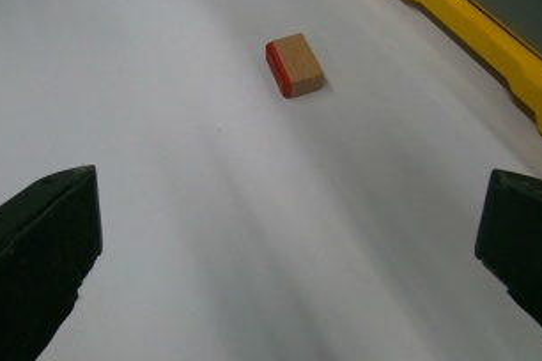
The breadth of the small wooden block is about twenty-six millimetres.
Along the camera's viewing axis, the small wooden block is two hundred thirty-three millimetres out.
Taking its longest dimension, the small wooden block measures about thirty-six millimetres.
